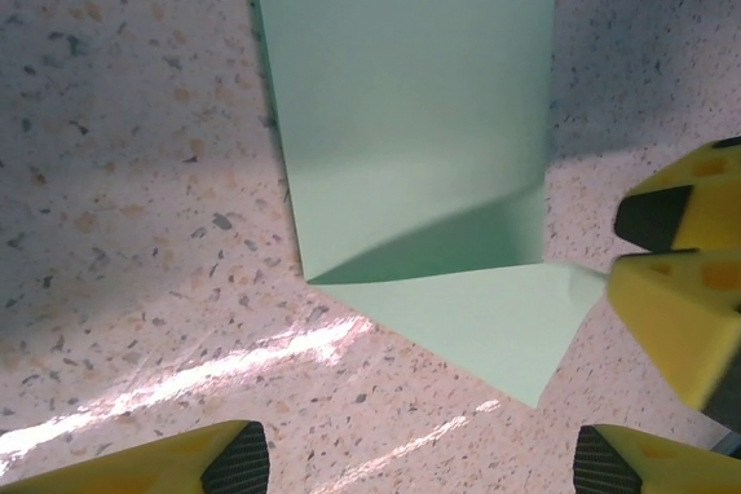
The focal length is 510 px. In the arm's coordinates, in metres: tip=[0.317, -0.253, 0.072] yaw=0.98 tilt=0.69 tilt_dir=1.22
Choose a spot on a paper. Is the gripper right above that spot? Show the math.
Paper: pixel (409, 60)
Where the gripper would land: (283, 329)
Gap right in the picture ~ 0.042 m
Gap up in the picture ~ 0.070 m
Picture right, in the arm's axes = (cos(yaw), sin(yaw)) = (cos(0.98), sin(0.98)) = (0.557, 0.830)
Picture up, in the arm's axes = (-sin(yaw), cos(yaw)) = (-0.830, 0.557)
Move = gap right * picture right + gap up * picture up = 0.042 * (0.557, 0.830) + 0.070 * (-0.830, 0.557) = (-0.035, 0.074) m
Goal = tip + move = (0.317, -0.253) + (-0.035, 0.074) = (0.282, -0.179) m
Length of the move = sqrt((-0.035)**2 + 0.074**2) = 0.082 m
Lined up (within 0.02 m)? 0.082 >= 0.02, so no
